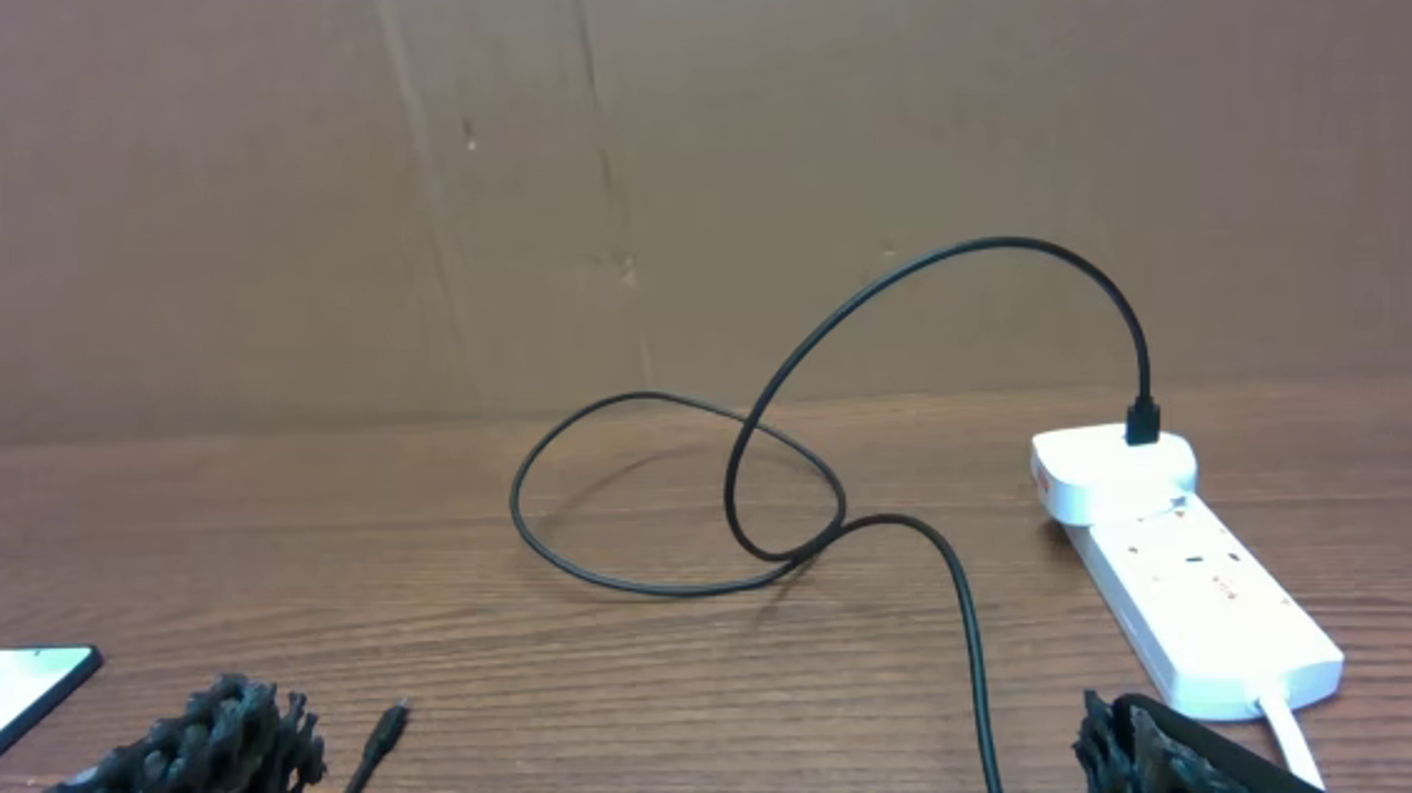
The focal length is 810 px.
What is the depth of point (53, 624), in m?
0.477
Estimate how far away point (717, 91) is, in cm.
54.4
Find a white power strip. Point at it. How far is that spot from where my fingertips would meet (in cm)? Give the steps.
Where the fingertips would meet: pixel (706, 732), depth: about 9.5 cm
White power strip: pixel (1241, 659), depth: about 30.4 cm
Ahead = object depth - fingertip depth = 30.4 - 9.5 = 20.9 cm
Right of the fingertips: about 20.2 cm
Down from the fingertips: about 5.0 cm
Total distance = sqrt(ahead^2 + right^2 + down^2) = sqrt(20.9^2 + 20.2^2 + 5.0^2) = 29.5 cm
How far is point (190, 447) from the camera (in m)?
0.717
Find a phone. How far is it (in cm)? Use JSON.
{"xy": [13, 684], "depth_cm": 41.3}
